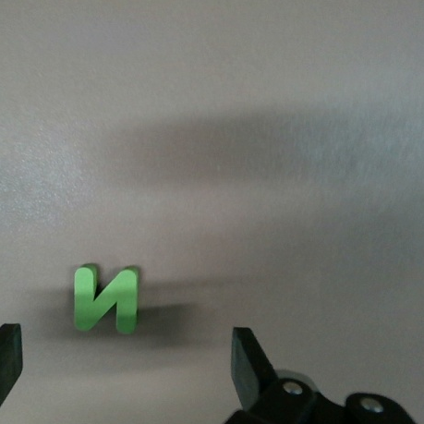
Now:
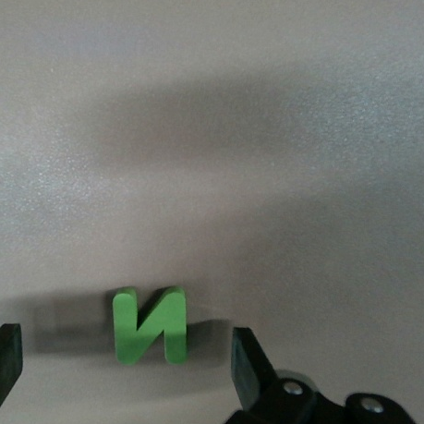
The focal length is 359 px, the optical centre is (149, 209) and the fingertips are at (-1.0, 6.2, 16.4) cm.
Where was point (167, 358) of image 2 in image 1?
[118, 327]
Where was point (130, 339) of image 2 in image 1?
[88, 307]
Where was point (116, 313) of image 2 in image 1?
[77, 283]
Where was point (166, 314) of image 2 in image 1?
[119, 288]
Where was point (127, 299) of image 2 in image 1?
[87, 273]
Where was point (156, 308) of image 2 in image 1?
[111, 281]
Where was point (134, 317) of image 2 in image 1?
[91, 288]
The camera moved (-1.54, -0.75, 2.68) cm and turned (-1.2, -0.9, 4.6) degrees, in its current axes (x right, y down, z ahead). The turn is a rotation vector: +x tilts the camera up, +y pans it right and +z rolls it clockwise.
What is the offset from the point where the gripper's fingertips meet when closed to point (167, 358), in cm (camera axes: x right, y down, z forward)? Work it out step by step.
Match in image 1: (118, 327)
Lens distortion: small
Without the rotation = (118, 327) rotated by (1.2, 0.9, -4.6) degrees = (133, 320)
Disparity in y = 320 − 358 = -38 px
Pixels from centre = 320 − 209 = 111 px
Depth = (focal length × move down − pixels from centre × move ahead) ÷ disparity = (359 × (-0.75) − 111 × 2.68) ÷ (-38) = (-269.25 − 297.48) ÷ (-38) = -566.73 ÷ (-38) = 14.9 cm
Right of the camera = (x − centre x) × depth ÷ focal length = (167 − 149) × 14.9 ÷ 359 = 0.7 cm
Down from the camera = (y − centre y) × depth ÷ focal length = (358 − 209) × 14.9 ÷ 359 = 6.2 cm
Offset = (right, down, depth) − fingertips = (0.7, 6.2, 14.9) − (-1.0, 6.2, 16.4) = (1.7, 0.0, -1.5) cm
Between the fingers? yes
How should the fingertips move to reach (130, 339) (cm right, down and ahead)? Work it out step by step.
Match in image 1: (88, 307)
Lens distortion: small
Without the rotation = (88, 307) rotated by (1.2, 0.9, -4.6) degrees = (102, 303)
Disparity in y = 303 − 339 = -36 px
Pixels from centre = 303 − 209 = 94 px
Depth = (focal length × move down − pixels from centre × move ahead) ÷ disparity = (359 × (-0.75) − 94 × 2.68) ÷ (-36) = (-269.25 − 251.92) ÷ (-36) = -521.17 ÷ (-36) = 14.5 cm
Right of the camera = (x − centre x) × depth ÷ focal length = (130 − 149) × 14.5 ÷ 359 = -0.8 cm
Down from the camera = (y − centre y) × depth ÷ focal length = (339 − 209) × 14.5 ÷ 359 = 5.3 cm
Offset = (right, down, depth) − fingertips = (-0.8, 5.3, 14.5) − (-1.0, 6.2, 16.4) = (0.2, -0.9, -1.9) cm
Between the fingers? maybe
